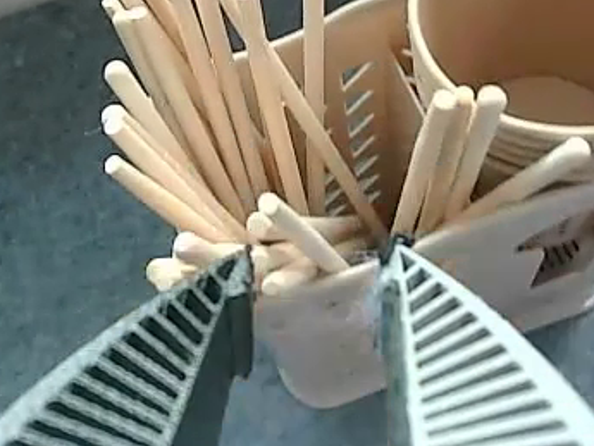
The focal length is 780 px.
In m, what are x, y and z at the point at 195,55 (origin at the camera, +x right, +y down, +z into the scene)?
(-0.026, -0.042, 0.192)

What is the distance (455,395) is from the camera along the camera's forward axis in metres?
0.097

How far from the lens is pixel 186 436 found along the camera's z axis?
0.101 m

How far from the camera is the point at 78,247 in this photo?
1.239 ft

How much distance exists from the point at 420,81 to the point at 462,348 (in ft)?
0.338

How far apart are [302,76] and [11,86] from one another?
25.5 cm

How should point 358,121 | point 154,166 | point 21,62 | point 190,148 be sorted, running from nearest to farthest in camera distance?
point 154,166 < point 190,148 < point 358,121 < point 21,62

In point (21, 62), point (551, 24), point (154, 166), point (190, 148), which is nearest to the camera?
point (154, 166)

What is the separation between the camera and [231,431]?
33.4 cm

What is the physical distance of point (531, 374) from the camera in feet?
0.327

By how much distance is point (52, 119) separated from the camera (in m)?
0.409

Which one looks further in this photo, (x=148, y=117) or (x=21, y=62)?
(x=21, y=62)

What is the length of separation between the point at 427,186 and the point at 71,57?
0.299m

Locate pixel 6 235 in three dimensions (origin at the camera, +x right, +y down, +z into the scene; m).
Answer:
(-0.145, 0.006, 0.386)

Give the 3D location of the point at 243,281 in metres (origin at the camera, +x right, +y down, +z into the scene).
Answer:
(-0.009, 0.010, 0.132)

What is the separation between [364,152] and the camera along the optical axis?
10.51 inches

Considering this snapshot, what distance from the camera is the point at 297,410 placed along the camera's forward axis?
334mm

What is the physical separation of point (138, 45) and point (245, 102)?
1.53 inches

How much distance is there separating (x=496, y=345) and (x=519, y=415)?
0.014 metres

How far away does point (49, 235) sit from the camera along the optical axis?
382 mm

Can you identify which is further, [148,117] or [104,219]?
[104,219]

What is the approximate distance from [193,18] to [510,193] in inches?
3.45

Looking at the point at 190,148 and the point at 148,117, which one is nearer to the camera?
the point at 148,117
